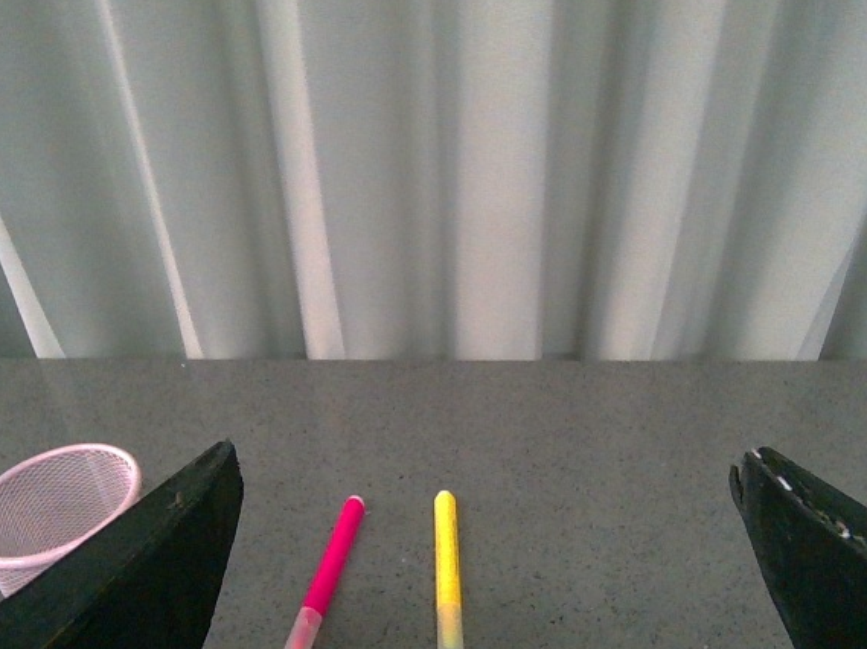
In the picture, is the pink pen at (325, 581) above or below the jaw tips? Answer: The pink pen at (325, 581) appears below the jaw tips in the picture.
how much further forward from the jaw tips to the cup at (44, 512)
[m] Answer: Around 0.187 metres to go.
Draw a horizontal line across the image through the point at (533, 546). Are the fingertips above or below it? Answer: The fingertips appear above the point at (533, 546) in the image.
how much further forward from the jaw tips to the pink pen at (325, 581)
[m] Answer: Around 0.183 metres to go.
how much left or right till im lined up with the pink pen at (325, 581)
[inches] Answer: It comes to 3.0 inches to the left.
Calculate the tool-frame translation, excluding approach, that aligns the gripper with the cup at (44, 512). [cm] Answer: Shift 24.6 centimetres to the left and 21.5 centimetres down.
